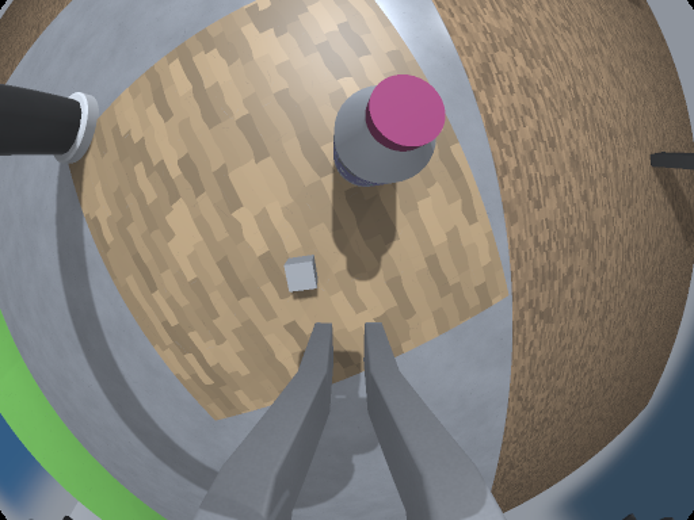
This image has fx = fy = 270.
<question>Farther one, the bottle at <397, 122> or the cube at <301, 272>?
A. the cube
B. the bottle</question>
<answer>A</answer>
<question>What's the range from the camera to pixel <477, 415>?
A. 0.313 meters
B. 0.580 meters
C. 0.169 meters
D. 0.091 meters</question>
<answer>A</answer>
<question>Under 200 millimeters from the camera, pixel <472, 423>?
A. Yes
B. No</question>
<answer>B</answer>
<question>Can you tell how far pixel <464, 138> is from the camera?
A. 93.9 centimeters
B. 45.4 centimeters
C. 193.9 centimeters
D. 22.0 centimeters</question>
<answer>D</answer>
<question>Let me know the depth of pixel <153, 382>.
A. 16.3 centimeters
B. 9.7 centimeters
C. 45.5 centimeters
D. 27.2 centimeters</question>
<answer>D</answer>
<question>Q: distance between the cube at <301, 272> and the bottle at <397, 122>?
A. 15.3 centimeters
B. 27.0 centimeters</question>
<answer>A</answer>
